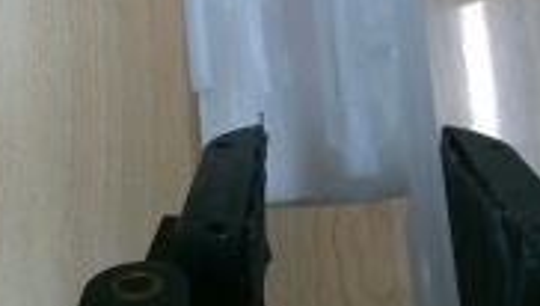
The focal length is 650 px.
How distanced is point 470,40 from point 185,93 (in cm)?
7.9

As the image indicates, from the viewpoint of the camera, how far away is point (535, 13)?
170 millimetres

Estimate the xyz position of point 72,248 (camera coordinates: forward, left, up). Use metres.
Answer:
(0.180, 0.054, -0.026)

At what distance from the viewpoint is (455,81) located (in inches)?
6.74

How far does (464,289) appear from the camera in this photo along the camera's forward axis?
8.9 centimetres

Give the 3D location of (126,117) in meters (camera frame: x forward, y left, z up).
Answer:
(0.180, 0.040, 0.010)

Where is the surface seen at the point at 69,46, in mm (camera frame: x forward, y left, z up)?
(183, 56, 30)

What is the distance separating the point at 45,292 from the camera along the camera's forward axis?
180 mm

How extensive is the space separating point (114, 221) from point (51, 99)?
39 mm

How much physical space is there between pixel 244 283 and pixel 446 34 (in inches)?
4.58

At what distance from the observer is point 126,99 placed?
18.0 centimetres

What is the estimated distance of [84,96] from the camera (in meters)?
0.18

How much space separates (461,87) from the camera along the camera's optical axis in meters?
0.17

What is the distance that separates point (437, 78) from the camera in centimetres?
17.2

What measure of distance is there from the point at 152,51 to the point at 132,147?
27mm

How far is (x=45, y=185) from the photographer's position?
182mm

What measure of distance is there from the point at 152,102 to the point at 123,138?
0.042ft
